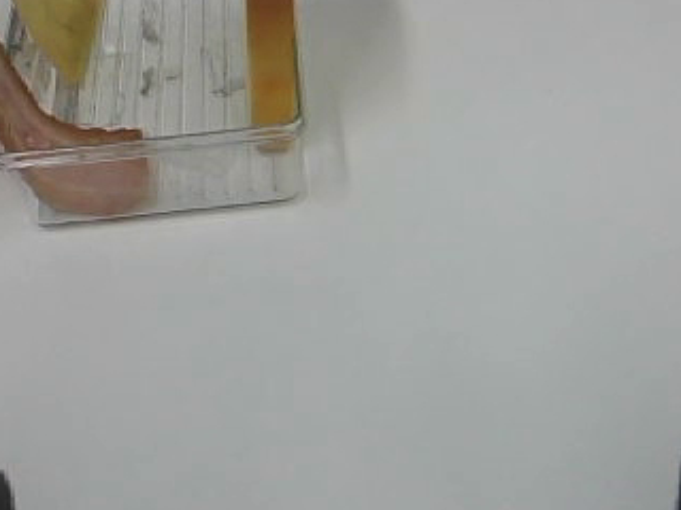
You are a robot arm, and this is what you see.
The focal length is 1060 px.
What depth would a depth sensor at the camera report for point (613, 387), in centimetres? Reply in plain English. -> In this image, the depth of point (613, 387) is roughly 39.6 centimetres.
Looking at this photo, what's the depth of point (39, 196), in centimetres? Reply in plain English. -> Point (39, 196) lies at roughly 45.6 centimetres from the camera.
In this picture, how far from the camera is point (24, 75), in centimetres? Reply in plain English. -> Measured from the camera, point (24, 75) is 48.9 centimetres away.
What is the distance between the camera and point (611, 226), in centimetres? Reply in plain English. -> Point (611, 226) lies at roughly 44.7 centimetres from the camera.
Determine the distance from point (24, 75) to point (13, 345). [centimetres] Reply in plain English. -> From point (24, 75) to point (13, 345) it is 13.5 centimetres.
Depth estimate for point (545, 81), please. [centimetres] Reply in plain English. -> From the look of it, point (545, 81) is 50.9 centimetres from the camera.
